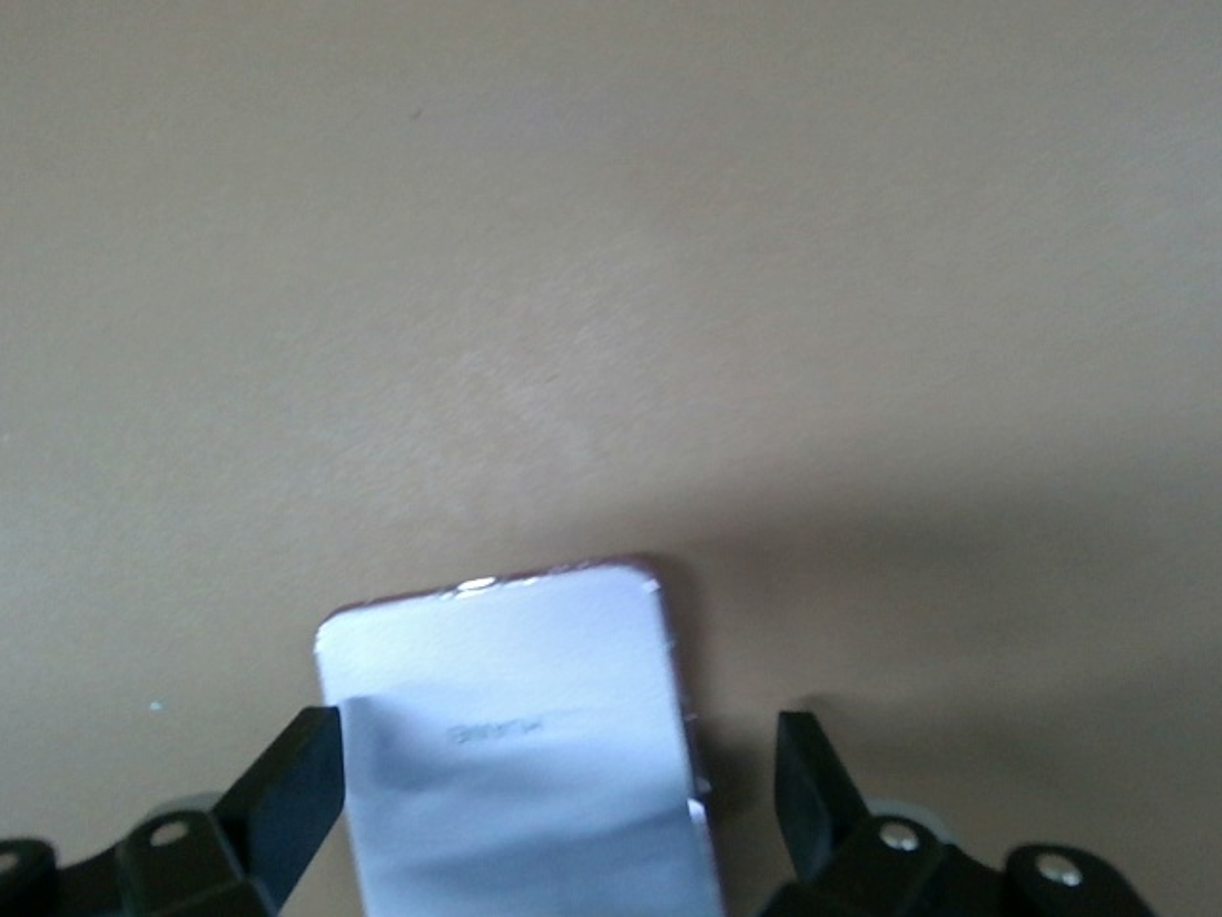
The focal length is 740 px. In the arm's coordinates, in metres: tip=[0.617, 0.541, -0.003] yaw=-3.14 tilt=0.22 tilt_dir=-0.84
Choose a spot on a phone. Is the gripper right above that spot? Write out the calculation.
Phone: at (518, 734)
Spot straight below the gripper: (567, 730)
Offset right in the image: about -0.007 m
Offset up in the image: about 0.003 m
Image right, in the arm's axes = (cos(yaw), sin(yaw)) = (cos(-3.14), sin(-3.14)) = (-1.000, -0.002)
Image up, in the arm's axes = (-sin(yaw), cos(yaw)) = (0.002, -1.000)
Move = offset right * image right + offset up * image up = -0.007 * (-1.000, -0.002) + 0.003 * (0.002, -1.000) = (0.007, -0.003) m
Target = tip + move = (0.617, 0.541) + (0.007, -0.003) = (0.624, 0.538) m
Length of the move = sqrt(0.007^2 + (-0.003)^2) = 0.008 m
Lined up (within 0.02 m)? 0.008 < 0.02, so yes
